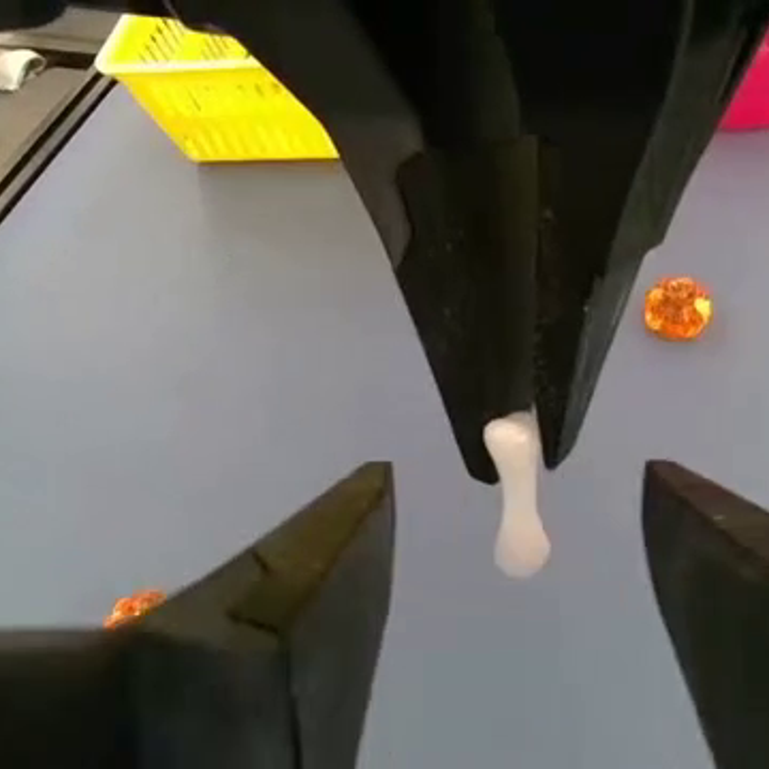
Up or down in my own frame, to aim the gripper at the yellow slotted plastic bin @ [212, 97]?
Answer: up
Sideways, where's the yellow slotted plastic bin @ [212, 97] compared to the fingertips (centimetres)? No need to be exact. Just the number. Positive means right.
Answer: -11
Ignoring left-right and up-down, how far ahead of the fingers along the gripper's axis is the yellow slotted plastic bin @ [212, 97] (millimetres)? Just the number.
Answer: 199
